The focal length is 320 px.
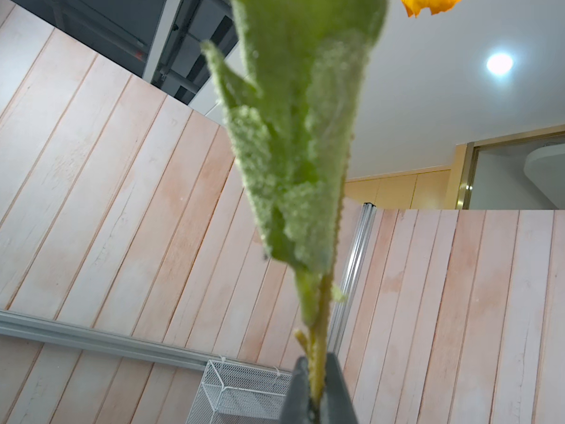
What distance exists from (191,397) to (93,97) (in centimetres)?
65.5

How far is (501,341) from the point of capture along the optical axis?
1.951 feet

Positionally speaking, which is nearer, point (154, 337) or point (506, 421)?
point (506, 421)

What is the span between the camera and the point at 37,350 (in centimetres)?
64.8

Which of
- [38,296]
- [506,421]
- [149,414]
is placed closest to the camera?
[506,421]

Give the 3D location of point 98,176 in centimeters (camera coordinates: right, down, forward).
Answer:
(-37.9, -7.2, 69.7)

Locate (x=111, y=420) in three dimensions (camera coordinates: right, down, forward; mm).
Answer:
(-340, 392, 701)

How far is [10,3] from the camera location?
63.2 cm

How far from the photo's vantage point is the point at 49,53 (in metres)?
0.66

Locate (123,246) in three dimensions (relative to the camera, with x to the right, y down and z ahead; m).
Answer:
(-0.333, 0.065, 0.717)

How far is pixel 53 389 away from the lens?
659mm

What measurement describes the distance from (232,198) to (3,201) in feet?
1.40

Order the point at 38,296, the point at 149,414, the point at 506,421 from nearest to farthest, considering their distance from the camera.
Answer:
the point at 506,421 → the point at 38,296 → the point at 149,414

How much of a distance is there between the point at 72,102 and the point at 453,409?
3.168ft

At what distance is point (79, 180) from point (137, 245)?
0.17 metres

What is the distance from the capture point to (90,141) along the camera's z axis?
691 mm

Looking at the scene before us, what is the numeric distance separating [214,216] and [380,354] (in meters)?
0.54

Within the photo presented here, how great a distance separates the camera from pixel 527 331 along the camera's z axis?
56.3 centimetres

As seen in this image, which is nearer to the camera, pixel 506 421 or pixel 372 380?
pixel 506 421

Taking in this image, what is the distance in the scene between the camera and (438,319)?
0.71m

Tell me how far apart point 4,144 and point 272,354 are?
71.5 centimetres

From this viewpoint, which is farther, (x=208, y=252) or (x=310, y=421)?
(x=208, y=252)

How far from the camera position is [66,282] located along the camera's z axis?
671mm
